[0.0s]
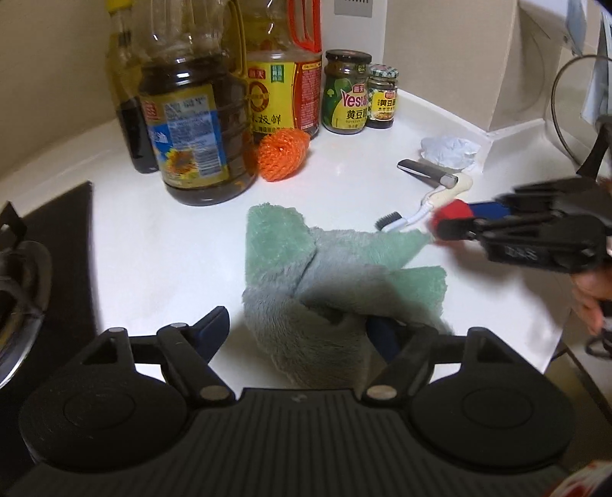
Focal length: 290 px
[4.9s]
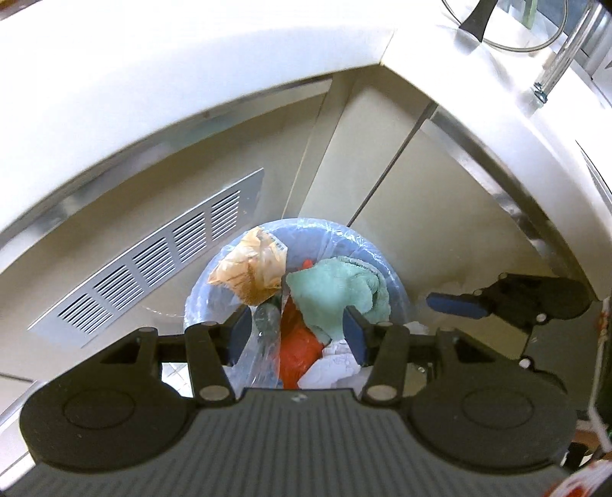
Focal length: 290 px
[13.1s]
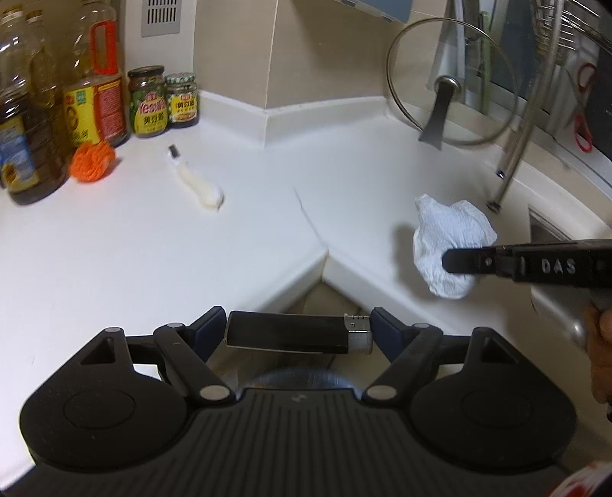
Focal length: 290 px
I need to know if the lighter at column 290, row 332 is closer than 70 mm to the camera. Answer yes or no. no
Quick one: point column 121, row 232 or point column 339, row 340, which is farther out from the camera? point column 121, row 232
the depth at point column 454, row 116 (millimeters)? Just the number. 598
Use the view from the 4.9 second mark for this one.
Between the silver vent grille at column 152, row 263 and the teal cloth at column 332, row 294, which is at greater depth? teal cloth
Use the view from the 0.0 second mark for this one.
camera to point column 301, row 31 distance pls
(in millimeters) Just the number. 270
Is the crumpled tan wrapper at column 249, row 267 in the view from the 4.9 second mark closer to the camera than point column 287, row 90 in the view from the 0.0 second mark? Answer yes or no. yes
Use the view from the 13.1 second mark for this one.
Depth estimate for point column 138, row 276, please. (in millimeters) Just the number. 211
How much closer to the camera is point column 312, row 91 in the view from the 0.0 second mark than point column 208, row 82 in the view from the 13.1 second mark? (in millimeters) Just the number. 127
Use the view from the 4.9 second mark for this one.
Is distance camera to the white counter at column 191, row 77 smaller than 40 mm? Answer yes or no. no
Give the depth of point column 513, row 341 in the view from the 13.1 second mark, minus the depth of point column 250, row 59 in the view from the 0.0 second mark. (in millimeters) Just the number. -77
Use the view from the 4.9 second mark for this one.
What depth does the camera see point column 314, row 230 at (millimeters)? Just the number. 335
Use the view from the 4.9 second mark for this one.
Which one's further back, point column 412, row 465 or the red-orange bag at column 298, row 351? red-orange bag at column 298, row 351
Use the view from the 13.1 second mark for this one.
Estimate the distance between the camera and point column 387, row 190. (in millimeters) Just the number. 373
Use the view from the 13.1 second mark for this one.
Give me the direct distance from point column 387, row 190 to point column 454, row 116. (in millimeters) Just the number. 432
